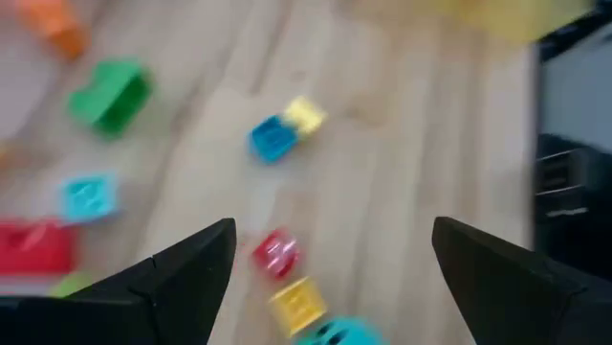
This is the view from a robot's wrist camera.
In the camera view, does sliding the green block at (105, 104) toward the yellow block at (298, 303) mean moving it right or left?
right
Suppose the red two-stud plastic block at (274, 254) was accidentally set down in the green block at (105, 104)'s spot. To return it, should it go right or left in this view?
right
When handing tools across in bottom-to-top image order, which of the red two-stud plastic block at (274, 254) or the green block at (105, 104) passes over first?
the red two-stud plastic block
